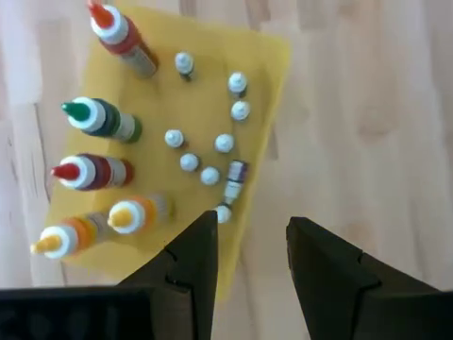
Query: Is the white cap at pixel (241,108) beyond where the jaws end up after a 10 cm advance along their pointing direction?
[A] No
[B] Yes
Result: B
